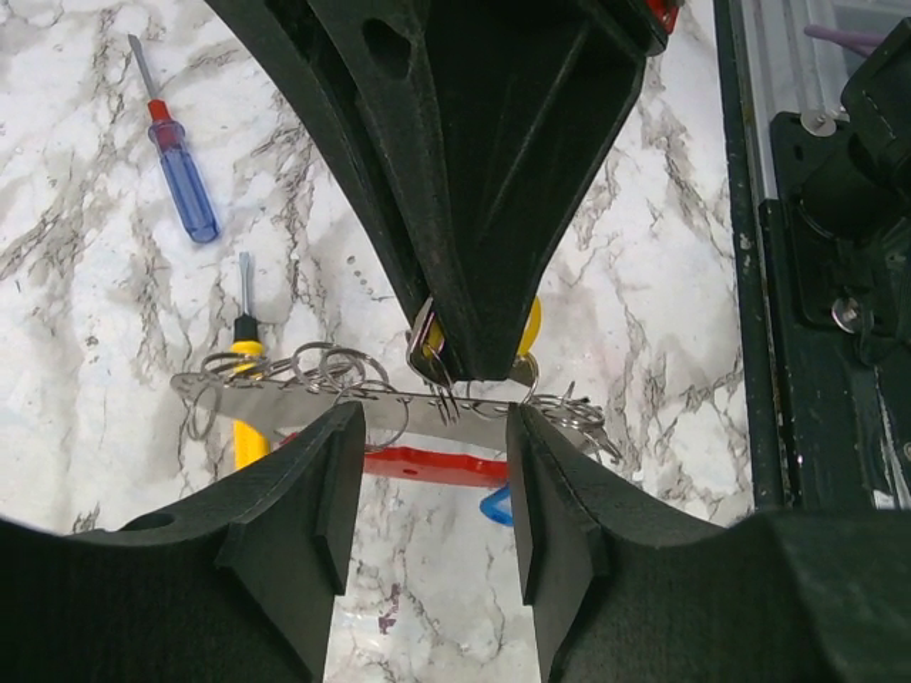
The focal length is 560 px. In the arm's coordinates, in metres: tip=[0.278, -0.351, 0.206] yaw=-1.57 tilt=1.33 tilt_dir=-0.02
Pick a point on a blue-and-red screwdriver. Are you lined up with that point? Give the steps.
Blue-and-red screwdriver: at (168, 135)
Where the gripper would land if it went straight down: (430, 525)
Offset right in the picture ≈ -0.187 m
Offset up in the picture ≈ 0.255 m
Picture right, in the arm's axes = (cos(yaw), sin(yaw)) = (cos(-1.57), sin(-1.57)) = (0.001, -1.000)
Picture up, in the arm's axes = (-sin(yaw), cos(yaw)) = (1.000, 0.001)
Move = offset right * picture right + offset up * picture up = -0.187 * (0.001, -1.000) + 0.255 * (1.000, 0.001) = (0.255, 0.187) m
New position = tip + move = (0.278, -0.351) + (0.255, 0.187) = (0.533, -0.164) m
Distance to move = sqrt(0.255^2 + 0.187^2) = 0.316 m
Lined up (within 0.02 m)? 0.316 >= 0.02, so no
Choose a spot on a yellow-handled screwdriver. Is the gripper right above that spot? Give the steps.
Yellow-handled screwdriver: at (251, 447)
Where the gripper would land if it went straight down: (430, 525)
Offset right in the picture ≈ -0.100 m
Offset up in the picture ≈ 0.039 m
Picture right, in the arm's axes = (cos(yaw), sin(yaw)) = (cos(-1.57), sin(-1.57)) = (0.001, -1.000)
Picture up, in the arm's axes = (-sin(yaw), cos(yaw)) = (1.000, 0.001)
Move = offset right * picture right + offset up * picture up = -0.100 * (0.001, -1.000) + 0.039 * (1.000, 0.001) = (0.039, 0.100) m
New position = tip + move = (0.278, -0.351) + (0.039, 0.100) = (0.317, -0.251) m
Distance to move = sqrt(0.039^2 + 0.100^2) = 0.107 m
Lined up (within 0.02 m)? 0.107 >= 0.02, so no
